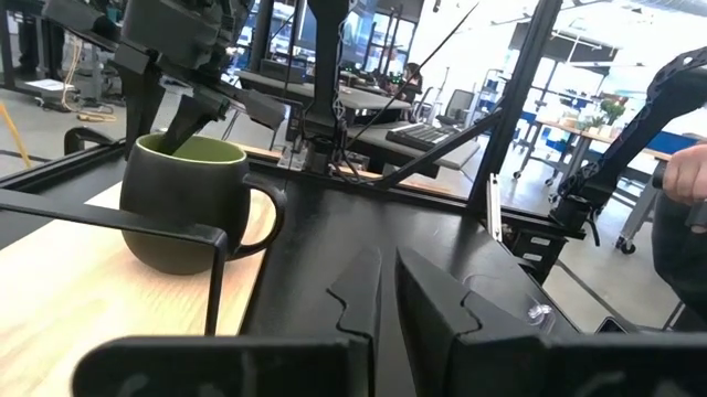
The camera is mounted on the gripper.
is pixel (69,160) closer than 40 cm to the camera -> no
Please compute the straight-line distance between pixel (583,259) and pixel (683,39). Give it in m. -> ~2.865 m
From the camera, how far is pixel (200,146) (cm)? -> ~33.1 cm
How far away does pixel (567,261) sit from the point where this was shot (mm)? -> ~2864 mm
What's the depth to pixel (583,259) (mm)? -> ~2988 mm
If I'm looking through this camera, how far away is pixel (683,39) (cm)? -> ~380.6 cm
